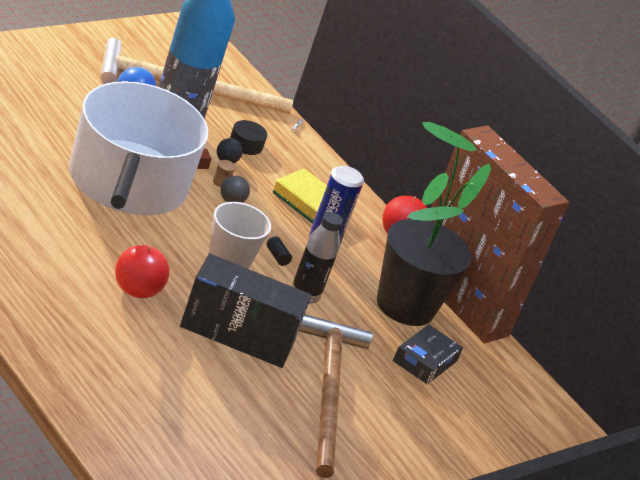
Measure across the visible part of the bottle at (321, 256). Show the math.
Real size ≈ 4.8 cm
Endpoints: (304, 250), (334, 261)
Size in the image = √((334 - 304)² + (261 - 250)²) = 32 px
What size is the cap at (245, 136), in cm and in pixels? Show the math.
Real size ≈ 5.8 cm
Endpoints: (231, 132), (264, 143)
Size in the image = √((264 - 231)² + (143 - 132)²) = 35 px
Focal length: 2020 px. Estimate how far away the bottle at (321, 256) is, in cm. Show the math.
Distance from the camera = focal length × real size / size in the image = 2020 × 4.8 / 32 = 303.0 cm
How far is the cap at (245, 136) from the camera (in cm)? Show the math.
Distance from the camera = focal length × real size / size in the image = 2020 × 5.8 / 35 = 334.7 cm
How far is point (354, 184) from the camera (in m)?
3.14
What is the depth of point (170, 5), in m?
4.96
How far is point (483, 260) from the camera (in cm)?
310.7
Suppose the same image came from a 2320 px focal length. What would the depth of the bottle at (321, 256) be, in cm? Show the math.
Distance from the camera = focal length × real size / size in the image = 2320 × 4.8 / 32 = 348.0 cm
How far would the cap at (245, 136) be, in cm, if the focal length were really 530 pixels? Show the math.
Distance from the camera = focal length × real size / size in the image = 530 × 5.8 / 35 = 87.8 cm
